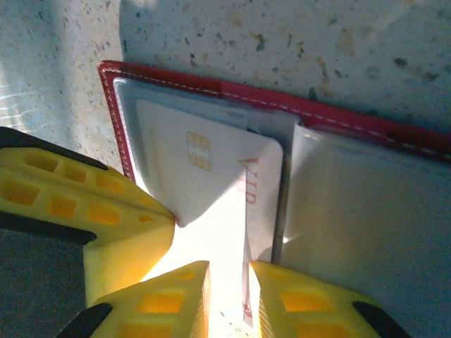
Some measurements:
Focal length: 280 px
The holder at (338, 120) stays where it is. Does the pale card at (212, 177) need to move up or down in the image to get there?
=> up
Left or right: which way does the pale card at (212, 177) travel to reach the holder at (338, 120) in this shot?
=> right
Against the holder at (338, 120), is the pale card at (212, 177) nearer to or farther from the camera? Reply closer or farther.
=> farther
